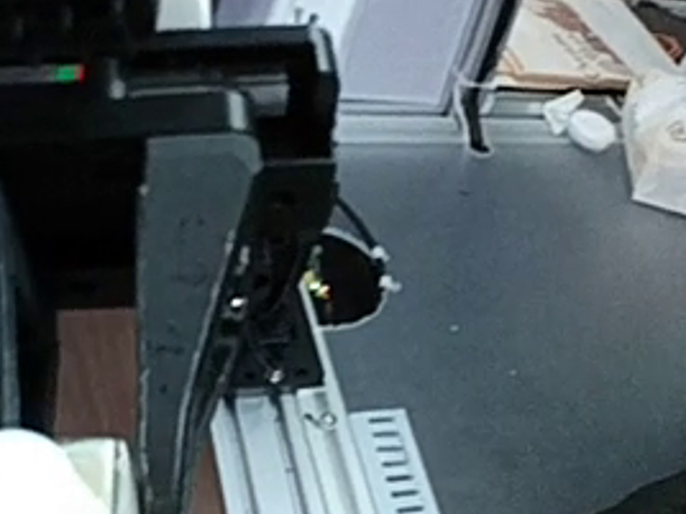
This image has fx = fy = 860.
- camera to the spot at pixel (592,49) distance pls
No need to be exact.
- 98 cm
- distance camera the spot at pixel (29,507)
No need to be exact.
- 9 cm
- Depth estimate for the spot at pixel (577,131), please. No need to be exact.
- 84 cm
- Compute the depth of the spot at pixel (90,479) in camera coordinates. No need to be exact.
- 13 cm
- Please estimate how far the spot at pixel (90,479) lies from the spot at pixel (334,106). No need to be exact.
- 9 cm
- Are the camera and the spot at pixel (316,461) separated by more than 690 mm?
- no
